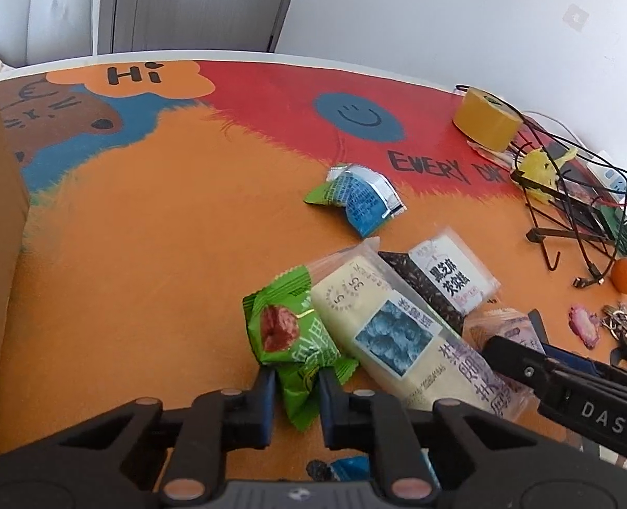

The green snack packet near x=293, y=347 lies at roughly 138 millimeters from the camera.
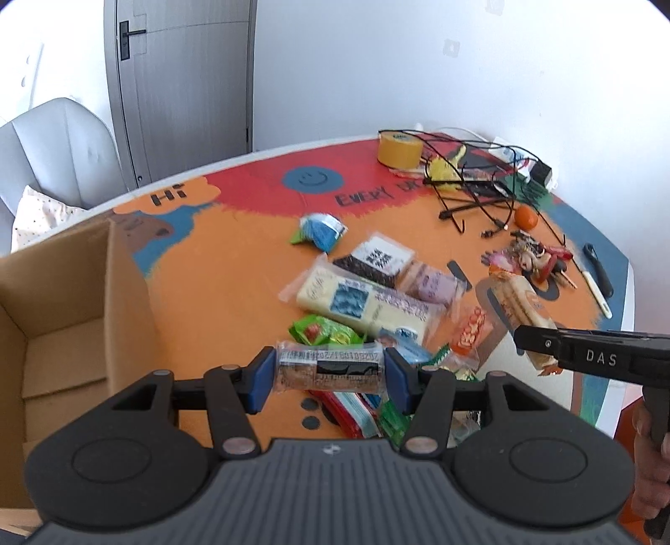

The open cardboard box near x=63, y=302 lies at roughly 209 millimeters from the camera.
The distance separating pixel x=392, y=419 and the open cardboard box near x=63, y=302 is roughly 297 millimeters.
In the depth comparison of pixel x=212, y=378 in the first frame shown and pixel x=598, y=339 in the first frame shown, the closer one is pixel x=212, y=378 in the first frame shown.
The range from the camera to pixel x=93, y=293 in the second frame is 223 millimeters.
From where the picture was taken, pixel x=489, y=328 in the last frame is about 296 millimeters away.
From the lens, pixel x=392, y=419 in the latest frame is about 189 millimeters away.
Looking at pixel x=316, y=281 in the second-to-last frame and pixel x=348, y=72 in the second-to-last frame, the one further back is pixel x=348, y=72 in the second-to-last frame.
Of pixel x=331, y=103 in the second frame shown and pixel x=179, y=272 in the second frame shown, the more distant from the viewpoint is pixel x=331, y=103 in the second frame shown.
